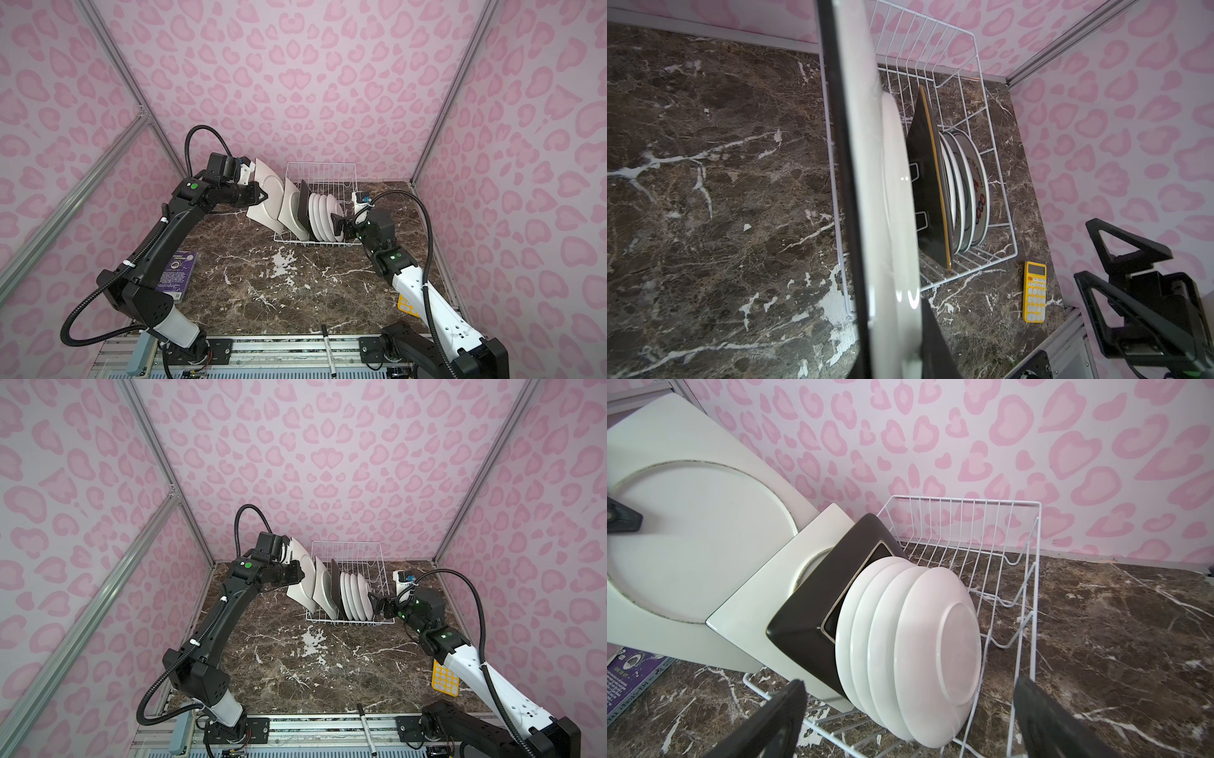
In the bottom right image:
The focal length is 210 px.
1. The large white square plate seen at (x=689, y=550) sits on which side of the fingers, left or right? Format: JSON
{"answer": "left"}
2. Where along the depth axis is the large white square plate seen at (x=689, y=550), counting from the camera (centimeters)? Format: JSON
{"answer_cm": 21.3}
3. Tell me the up/down offset of the large white square plate seen at (x=689, y=550) relative to the end effector's line of sight in the wrist image. Measure in centimeters. Format: JSON Use signs: + is up.
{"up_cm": 0.8}
